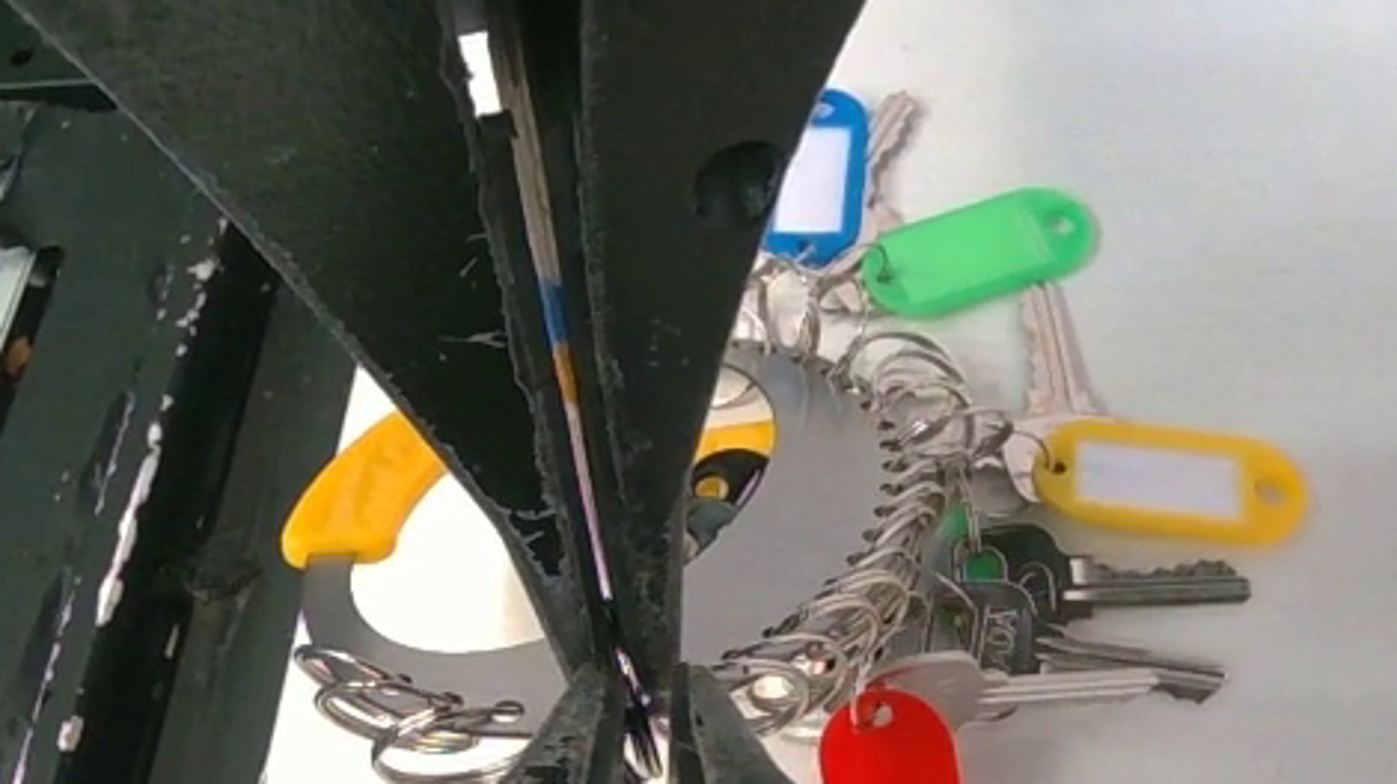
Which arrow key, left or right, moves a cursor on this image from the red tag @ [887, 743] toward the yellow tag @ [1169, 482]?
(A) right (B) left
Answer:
A
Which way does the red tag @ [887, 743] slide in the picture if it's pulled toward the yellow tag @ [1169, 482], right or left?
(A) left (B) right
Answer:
B
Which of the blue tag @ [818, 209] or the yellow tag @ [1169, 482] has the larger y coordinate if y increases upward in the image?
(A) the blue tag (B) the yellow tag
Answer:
A
